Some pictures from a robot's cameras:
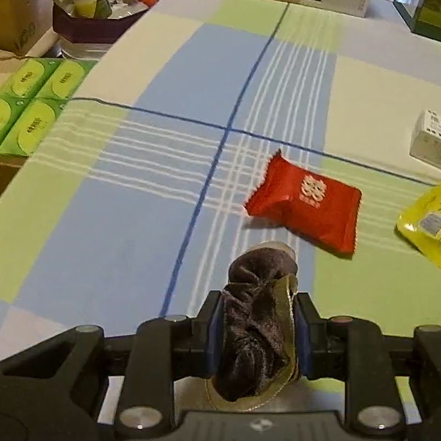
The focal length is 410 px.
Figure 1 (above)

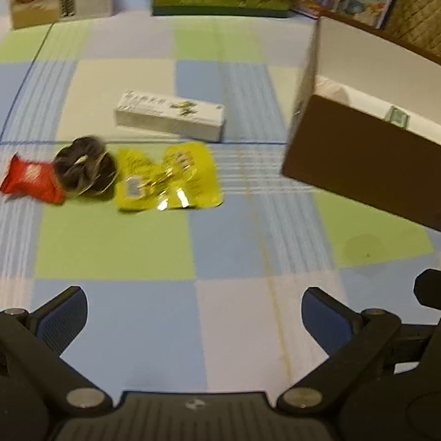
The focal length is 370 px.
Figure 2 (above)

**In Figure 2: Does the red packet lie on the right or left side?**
left

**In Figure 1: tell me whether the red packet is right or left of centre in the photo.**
right

